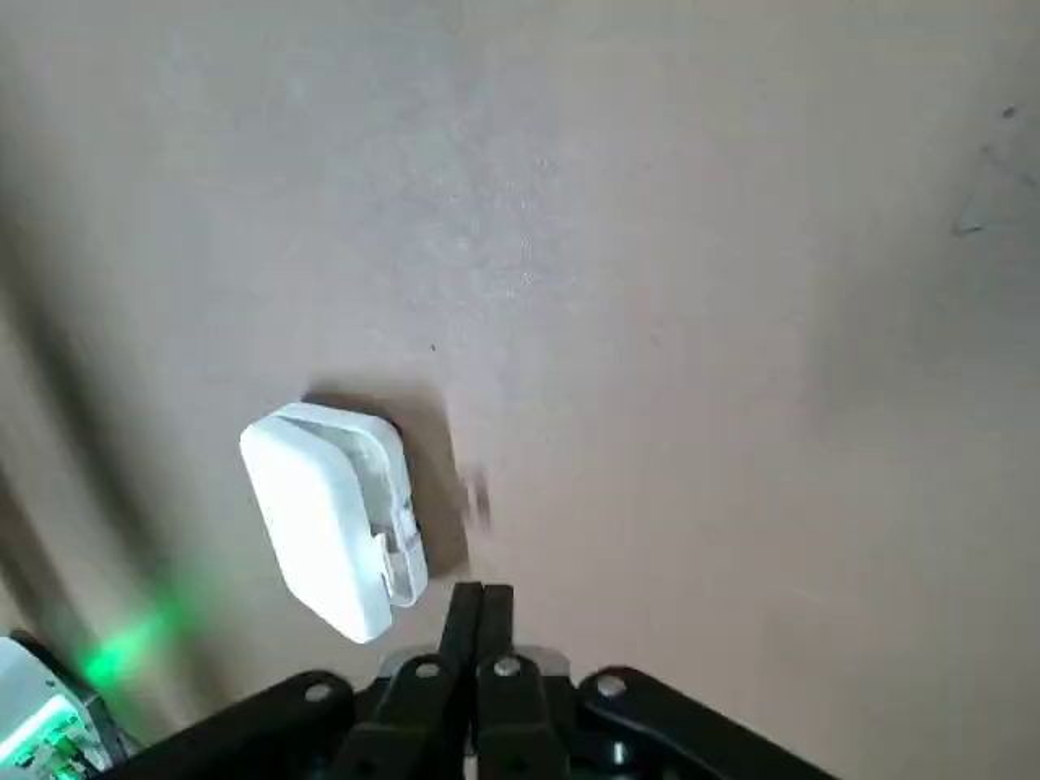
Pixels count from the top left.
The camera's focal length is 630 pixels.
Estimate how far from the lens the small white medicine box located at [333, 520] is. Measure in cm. about 27 centimeters
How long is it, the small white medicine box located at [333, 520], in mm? about 118 millimeters
